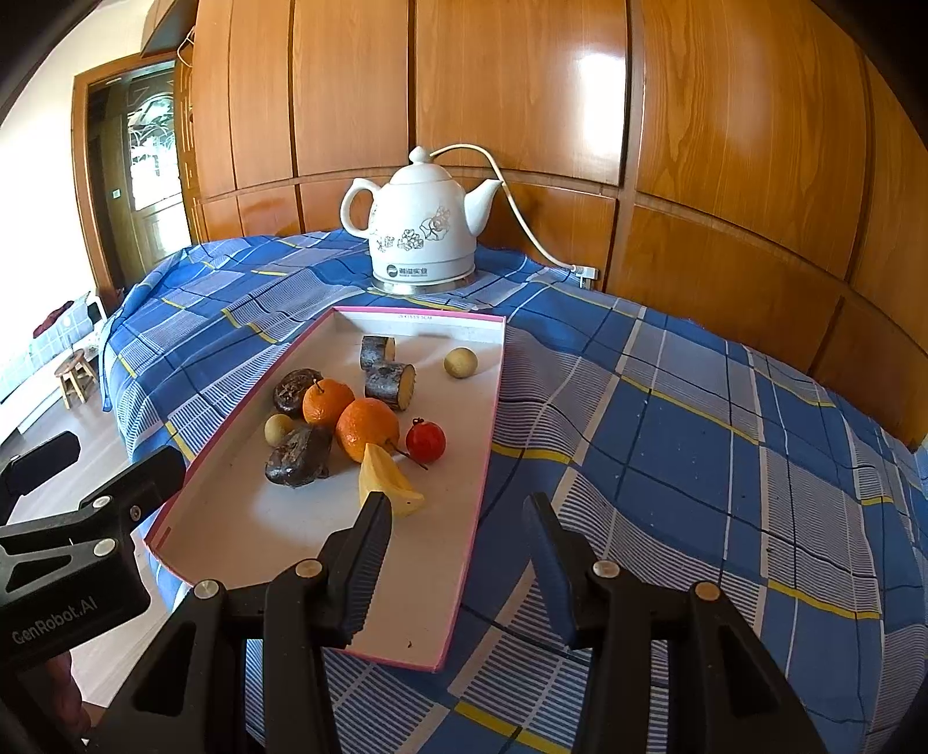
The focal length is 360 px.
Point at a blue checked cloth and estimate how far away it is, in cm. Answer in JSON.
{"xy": [694, 456], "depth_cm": 24.7}
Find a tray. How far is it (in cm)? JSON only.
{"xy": [233, 527], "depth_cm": 18.6}
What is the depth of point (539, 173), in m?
0.461
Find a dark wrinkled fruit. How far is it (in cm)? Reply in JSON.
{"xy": [297, 461], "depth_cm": 19.4}
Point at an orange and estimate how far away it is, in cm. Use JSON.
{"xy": [369, 420], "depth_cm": 21.5}
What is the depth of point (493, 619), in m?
0.157
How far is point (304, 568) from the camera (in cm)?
7.4
